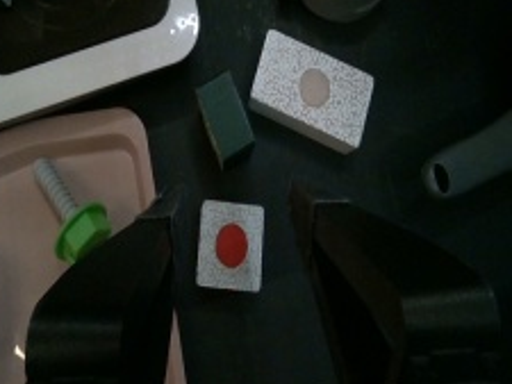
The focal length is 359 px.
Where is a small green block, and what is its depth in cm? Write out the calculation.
Pixel: (223, 117)
Opposite edges: (206, 127), (244, 112)
Apparent size = sqrt((244 - 206)**2 + (127 - 112)**2) = 41 px
Physical size ~ 2.1 cm
Depth = focal length * physical size / apparent size = 359 * 2.1 / 41 = 18.4 cm
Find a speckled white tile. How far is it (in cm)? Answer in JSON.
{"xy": [315, 89], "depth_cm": 20.4}
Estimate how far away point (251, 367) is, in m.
0.196
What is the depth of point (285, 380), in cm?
19.5
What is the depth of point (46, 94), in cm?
19.0
